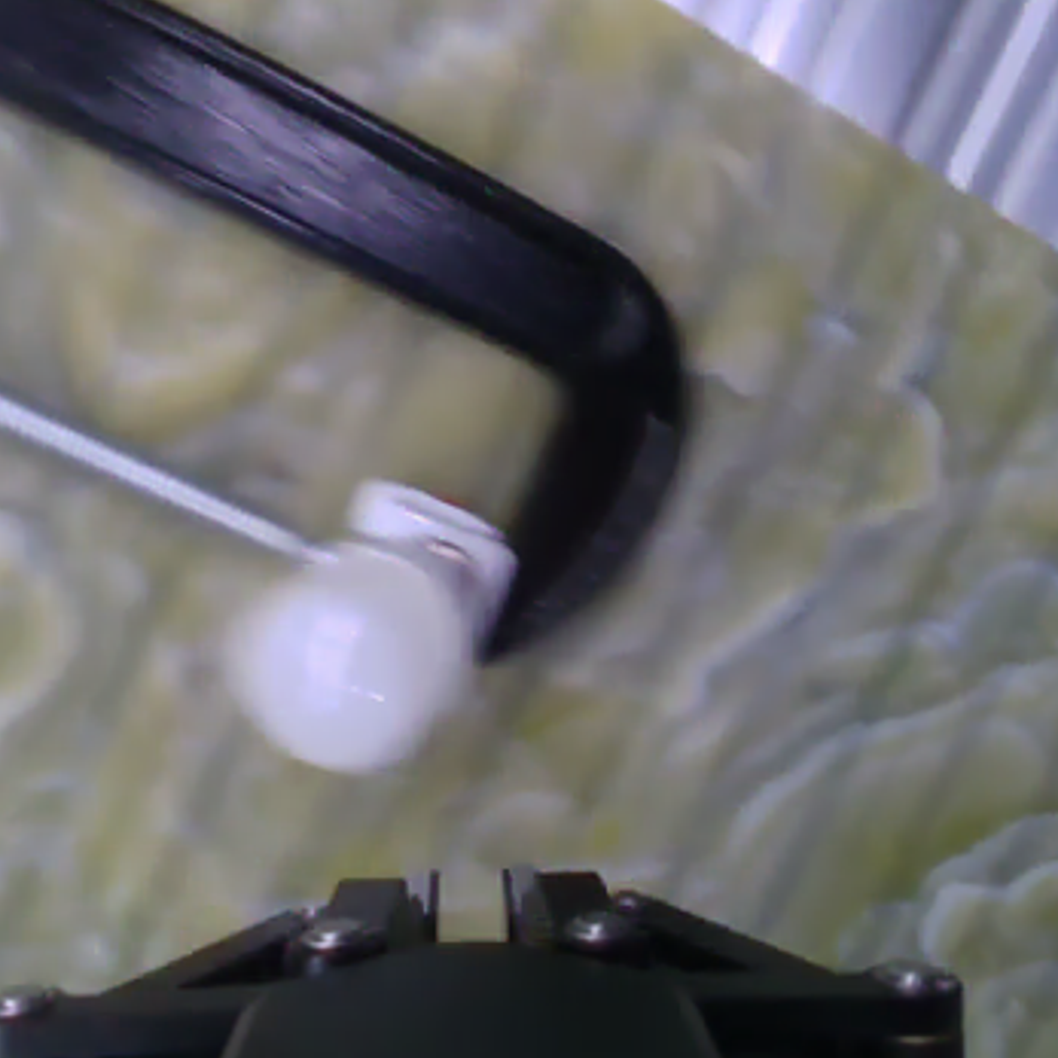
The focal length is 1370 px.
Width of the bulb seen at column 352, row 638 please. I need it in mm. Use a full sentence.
Side to side, the width of the bulb seen at column 352, row 638 is about 56 mm.
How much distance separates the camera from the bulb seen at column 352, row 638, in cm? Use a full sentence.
The bulb seen at column 352, row 638 has a depth from the camera of 32.7 cm.
